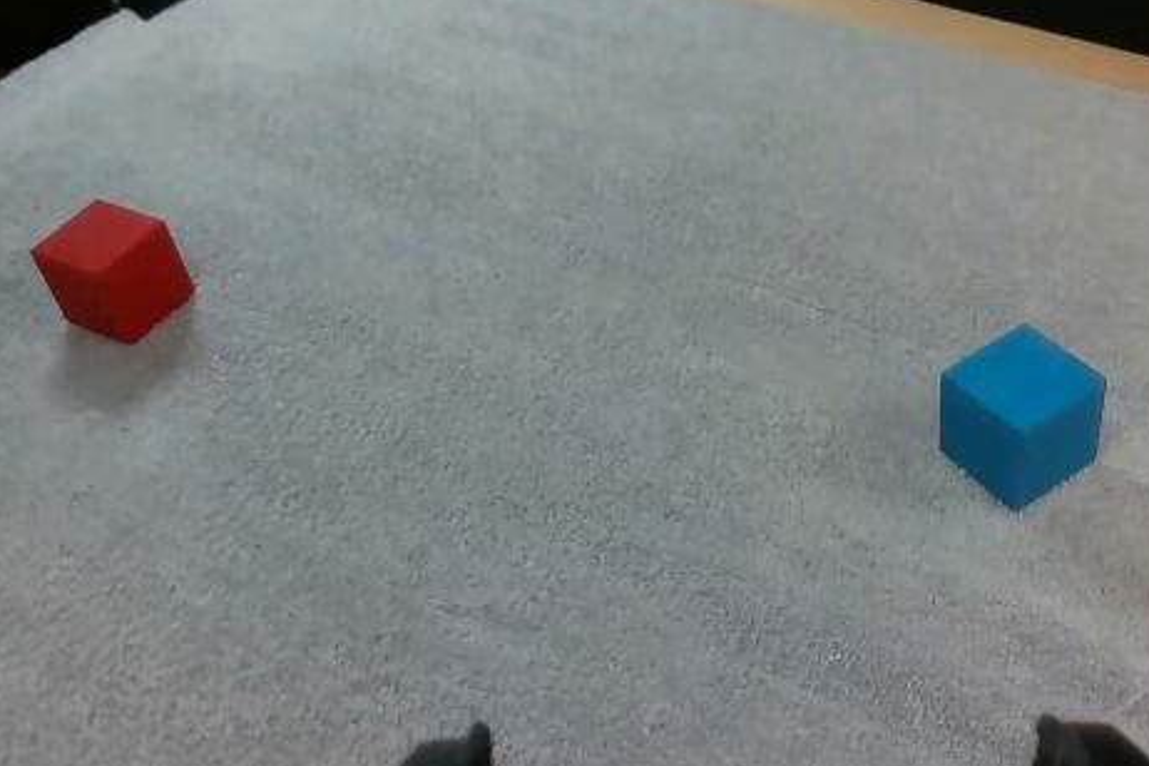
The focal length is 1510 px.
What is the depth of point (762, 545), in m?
0.53
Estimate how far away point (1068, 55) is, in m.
0.74
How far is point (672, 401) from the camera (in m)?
0.58
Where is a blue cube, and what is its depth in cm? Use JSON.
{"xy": [1018, 416], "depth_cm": 51.1}
